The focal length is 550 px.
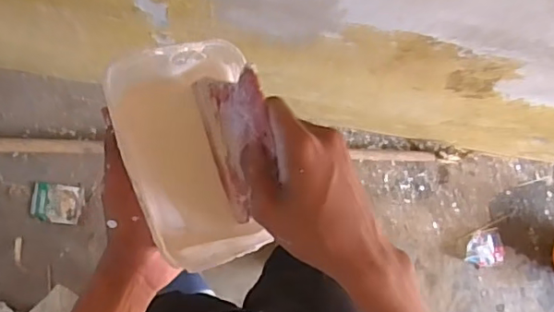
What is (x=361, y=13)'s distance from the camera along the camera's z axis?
68.1 cm

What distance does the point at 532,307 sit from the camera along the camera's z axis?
4.876 feet

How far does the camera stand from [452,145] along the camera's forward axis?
1458 mm

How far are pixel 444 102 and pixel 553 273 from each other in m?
0.759

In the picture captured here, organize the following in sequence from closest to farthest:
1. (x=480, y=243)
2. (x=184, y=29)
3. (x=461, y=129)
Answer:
(x=184, y=29) → (x=461, y=129) → (x=480, y=243)

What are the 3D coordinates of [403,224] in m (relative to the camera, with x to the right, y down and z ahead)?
(0.335, 0.183, 1.466)

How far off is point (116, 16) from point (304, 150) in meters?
0.571

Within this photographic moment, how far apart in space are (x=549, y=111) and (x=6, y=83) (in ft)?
4.012

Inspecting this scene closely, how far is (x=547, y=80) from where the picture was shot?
827 millimetres

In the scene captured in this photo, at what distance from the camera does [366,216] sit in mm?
365

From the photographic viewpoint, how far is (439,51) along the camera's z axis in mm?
773

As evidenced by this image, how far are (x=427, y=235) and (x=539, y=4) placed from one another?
969mm

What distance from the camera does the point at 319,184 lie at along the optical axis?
35.6cm

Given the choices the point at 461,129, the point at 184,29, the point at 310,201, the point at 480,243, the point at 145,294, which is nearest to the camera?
the point at 310,201

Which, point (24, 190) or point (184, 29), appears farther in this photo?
point (24, 190)

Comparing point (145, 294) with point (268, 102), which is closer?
point (268, 102)

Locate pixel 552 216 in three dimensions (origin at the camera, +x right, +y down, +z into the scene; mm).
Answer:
(751, 165, 1502)

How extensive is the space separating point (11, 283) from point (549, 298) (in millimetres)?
1392

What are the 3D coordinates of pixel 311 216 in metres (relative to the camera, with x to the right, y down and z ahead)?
(0.022, 0.039, 0.355)

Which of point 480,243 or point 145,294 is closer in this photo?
point 145,294

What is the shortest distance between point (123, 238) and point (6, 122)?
1.101 metres

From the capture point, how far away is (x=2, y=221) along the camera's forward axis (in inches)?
52.63

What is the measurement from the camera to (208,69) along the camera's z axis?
47.0 cm
